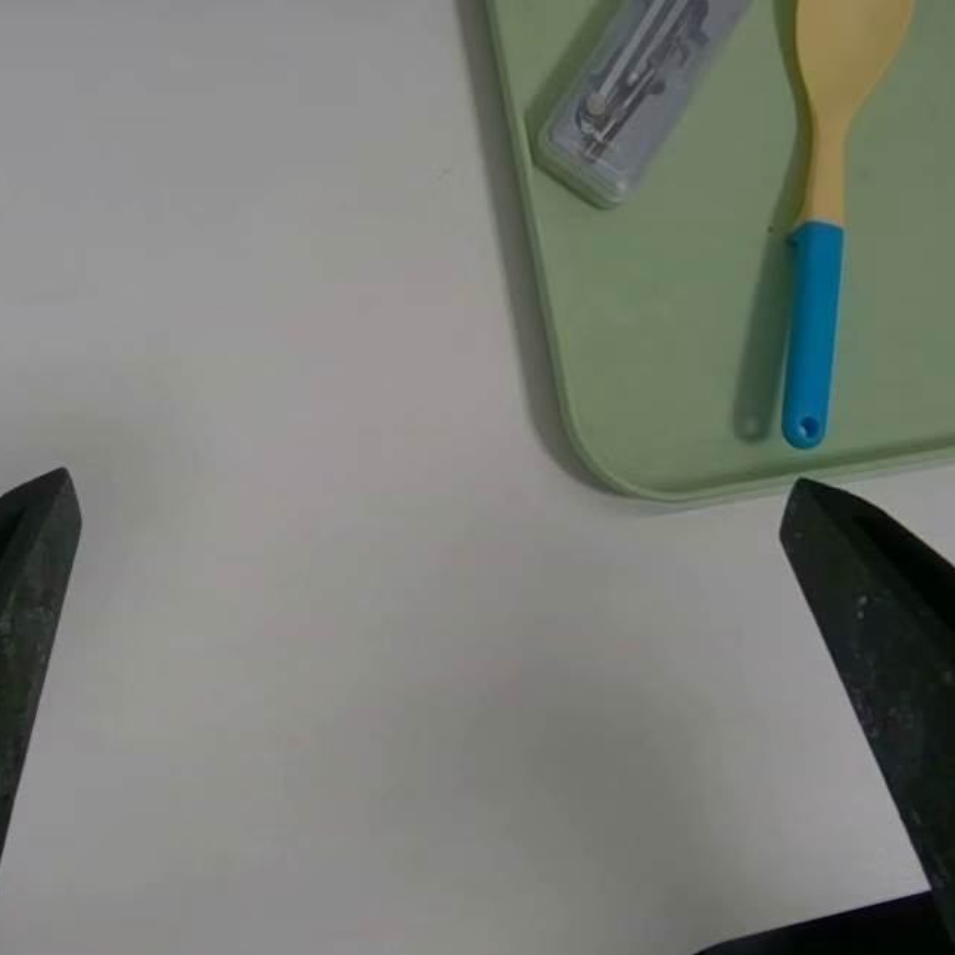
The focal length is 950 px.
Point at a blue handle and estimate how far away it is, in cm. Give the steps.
Position in the image: (818, 237)
Edge pixels: (806, 448), (818, 220)
Size in pixels = √((818 - 806)² + (448 - 220)²) = 228 px
Real size ≈ 7.6 cm
Distance = focal length × real size / size in pixels = 950 × 7.6 / 228 = 31.7 cm
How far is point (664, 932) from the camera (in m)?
0.300
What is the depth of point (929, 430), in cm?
32.3
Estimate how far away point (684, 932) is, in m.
0.301
